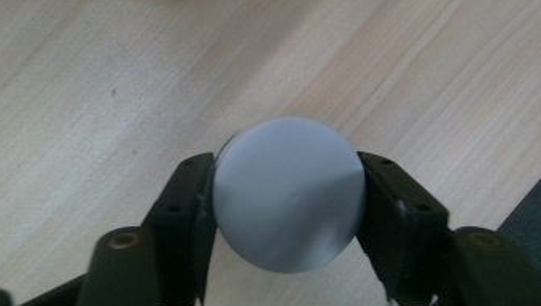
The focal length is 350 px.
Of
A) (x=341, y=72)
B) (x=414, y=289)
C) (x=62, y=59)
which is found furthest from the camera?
(x=341, y=72)

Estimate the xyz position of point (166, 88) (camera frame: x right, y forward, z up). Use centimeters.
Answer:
(-4.1, 13.3, 2.5)

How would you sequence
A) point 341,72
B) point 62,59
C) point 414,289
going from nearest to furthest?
point 414,289 < point 62,59 < point 341,72

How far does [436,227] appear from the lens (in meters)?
0.073

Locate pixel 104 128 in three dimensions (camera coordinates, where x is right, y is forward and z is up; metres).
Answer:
(-0.064, 0.130, 0.010)

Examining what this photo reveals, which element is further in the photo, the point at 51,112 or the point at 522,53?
the point at 522,53

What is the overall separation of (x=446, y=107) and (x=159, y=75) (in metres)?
0.123

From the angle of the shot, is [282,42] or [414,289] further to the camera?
[282,42]

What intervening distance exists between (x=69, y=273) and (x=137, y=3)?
0.108 metres

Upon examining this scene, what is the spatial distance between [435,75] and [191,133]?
107 mm

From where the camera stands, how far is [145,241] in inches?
2.64

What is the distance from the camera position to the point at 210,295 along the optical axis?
140 millimetres

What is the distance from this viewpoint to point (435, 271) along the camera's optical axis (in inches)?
2.99

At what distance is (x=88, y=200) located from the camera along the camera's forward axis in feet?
0.425

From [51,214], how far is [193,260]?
0.284 ft

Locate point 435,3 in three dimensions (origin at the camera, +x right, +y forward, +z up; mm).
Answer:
(70, 152, 64)

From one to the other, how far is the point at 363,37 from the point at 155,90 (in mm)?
88

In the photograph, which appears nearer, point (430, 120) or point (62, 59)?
point (62, 59)

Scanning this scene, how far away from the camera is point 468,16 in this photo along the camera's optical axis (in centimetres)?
15.5

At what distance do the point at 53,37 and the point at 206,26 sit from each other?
5.7cm

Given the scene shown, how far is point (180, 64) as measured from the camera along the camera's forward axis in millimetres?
134

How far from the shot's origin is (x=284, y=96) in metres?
0.142

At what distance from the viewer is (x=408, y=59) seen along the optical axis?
0.496ft
